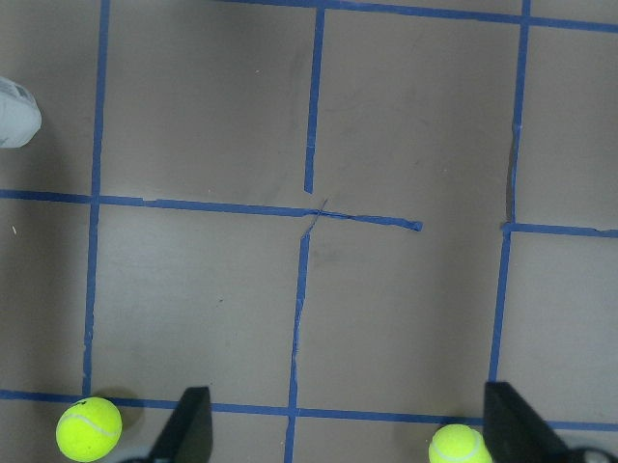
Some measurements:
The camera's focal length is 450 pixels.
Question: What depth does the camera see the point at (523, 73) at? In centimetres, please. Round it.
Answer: Approximately 52 centimetres

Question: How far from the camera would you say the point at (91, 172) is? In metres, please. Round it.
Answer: Approximately 0.51 metres

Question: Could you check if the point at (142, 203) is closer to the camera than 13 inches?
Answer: No

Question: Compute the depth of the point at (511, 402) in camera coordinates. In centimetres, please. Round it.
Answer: Approximately 13 centimetres

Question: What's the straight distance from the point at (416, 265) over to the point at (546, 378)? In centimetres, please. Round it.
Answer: Approximately 21 centimetres

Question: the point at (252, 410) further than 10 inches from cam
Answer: Yes

